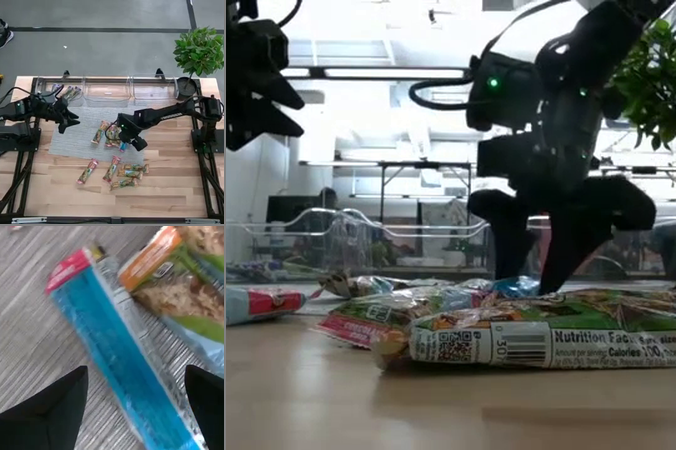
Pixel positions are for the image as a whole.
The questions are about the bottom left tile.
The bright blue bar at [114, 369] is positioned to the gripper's left.
